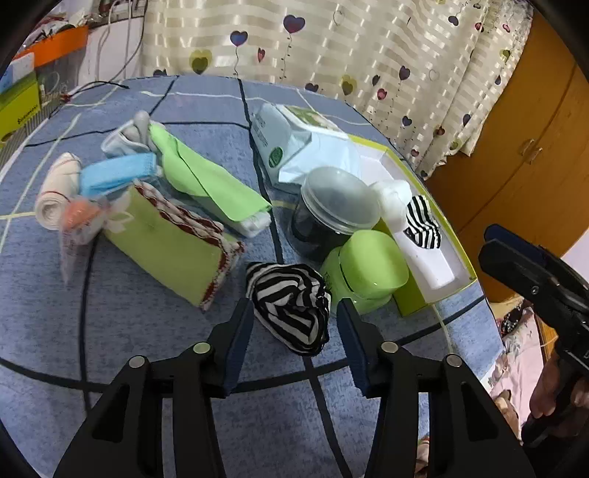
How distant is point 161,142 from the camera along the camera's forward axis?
147 millimetres

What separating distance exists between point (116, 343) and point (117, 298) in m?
0.034

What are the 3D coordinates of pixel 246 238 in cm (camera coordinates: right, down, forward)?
(-4.0, -0.7, 19.1)

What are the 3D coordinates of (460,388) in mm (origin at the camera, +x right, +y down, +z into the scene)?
(55, 47, 48)

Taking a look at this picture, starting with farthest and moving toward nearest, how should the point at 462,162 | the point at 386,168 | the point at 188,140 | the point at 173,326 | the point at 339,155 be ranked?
the point at 462,162 → the point at 386,168 → the point at 188,140 → the point at 339,155 → the point at 173,326

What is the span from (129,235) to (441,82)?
3.419 ft

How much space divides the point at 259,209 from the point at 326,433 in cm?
17.4

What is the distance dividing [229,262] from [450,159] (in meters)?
1.152

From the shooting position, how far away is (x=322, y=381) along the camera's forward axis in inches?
5.59

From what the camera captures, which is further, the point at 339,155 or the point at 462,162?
the point at 462,162

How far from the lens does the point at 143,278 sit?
0.140m

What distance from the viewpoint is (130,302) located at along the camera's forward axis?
0.127m

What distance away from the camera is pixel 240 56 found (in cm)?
42.3

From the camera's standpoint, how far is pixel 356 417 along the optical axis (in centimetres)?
13.0

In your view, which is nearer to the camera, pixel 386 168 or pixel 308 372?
pixel 308 372

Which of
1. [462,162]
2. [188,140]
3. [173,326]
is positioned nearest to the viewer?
[173,326]

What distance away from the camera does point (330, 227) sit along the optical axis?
16.5 centimetres

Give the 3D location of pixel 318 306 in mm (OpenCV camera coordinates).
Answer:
(17, 39, 146)

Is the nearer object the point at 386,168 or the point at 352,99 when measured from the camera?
the point at 386,168

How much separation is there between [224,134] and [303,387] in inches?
11.91

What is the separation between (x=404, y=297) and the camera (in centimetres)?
19.6

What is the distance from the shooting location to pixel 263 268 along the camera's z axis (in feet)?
0.519

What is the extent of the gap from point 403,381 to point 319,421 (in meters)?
0.103
